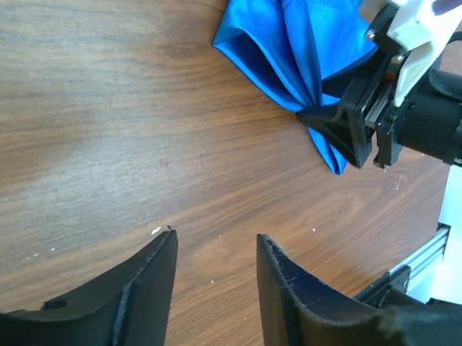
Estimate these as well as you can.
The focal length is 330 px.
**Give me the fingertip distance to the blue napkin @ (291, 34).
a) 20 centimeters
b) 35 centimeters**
a

